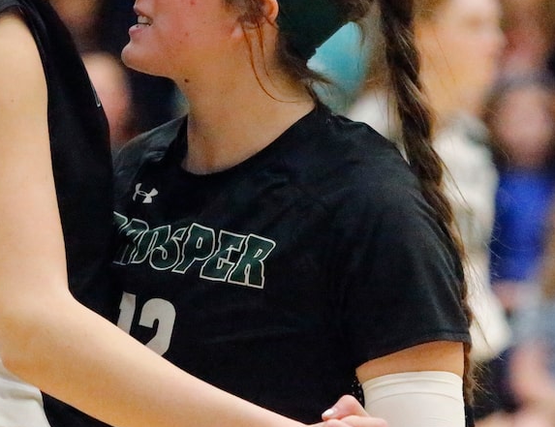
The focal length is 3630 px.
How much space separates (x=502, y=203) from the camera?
13162 millimetres

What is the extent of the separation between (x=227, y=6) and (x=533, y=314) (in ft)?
24.5

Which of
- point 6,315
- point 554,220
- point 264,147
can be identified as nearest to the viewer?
point 6,315

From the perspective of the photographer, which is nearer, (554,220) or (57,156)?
(57,156)

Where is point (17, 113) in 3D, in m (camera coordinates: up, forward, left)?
(0.13, 4.62, 0.33)

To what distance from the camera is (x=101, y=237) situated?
5196mm

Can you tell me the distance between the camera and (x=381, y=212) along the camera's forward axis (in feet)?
16.8

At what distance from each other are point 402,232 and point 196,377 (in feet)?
1.24

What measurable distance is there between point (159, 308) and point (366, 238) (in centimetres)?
43

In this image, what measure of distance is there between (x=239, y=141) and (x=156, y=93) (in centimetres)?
928

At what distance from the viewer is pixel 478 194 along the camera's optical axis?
9.76m

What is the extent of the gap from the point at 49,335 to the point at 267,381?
0.79 meters

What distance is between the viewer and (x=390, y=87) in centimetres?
578

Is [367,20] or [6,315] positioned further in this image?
[367,20]

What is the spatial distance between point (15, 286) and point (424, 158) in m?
1.20

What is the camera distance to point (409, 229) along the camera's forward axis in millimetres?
5097

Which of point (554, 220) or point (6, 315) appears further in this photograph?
point (554, 220)

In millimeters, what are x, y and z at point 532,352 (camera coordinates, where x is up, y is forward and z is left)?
(-488, 12771, -891)

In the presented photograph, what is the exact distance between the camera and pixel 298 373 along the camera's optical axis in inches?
207

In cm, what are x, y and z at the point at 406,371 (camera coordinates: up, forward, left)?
(-22, 503, -18)

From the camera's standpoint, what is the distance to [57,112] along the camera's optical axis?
4886 mm

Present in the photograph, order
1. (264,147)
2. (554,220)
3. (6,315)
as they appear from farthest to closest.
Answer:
(554,220), (264,147), (6,315)

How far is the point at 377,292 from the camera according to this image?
5043 mm
